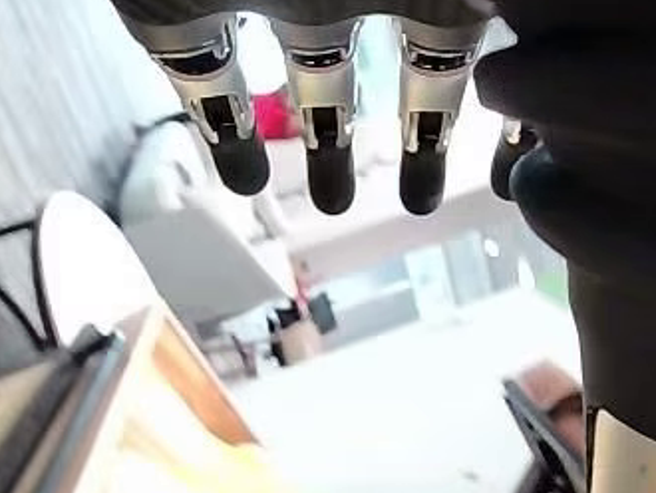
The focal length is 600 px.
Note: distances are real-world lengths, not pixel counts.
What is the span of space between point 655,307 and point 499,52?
3.8 cm

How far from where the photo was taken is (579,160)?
72 mm

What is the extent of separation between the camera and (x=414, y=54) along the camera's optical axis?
0.469ft

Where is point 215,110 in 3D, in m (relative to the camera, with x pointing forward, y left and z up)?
(0.159, 0.027, 0.032)

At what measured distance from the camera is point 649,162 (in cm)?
6.4

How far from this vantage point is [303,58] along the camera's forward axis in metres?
0.157

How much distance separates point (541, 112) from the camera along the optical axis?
6.9cm

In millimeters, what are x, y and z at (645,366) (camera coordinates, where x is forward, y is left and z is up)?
(86, -49, -18)

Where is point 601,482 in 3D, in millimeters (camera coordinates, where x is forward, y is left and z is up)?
(112, -56, -48)

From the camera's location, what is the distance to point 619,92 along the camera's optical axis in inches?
2.39

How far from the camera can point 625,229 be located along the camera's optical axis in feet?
0.233

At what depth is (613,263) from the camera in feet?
0.243

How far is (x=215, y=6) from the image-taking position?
0.099 meters
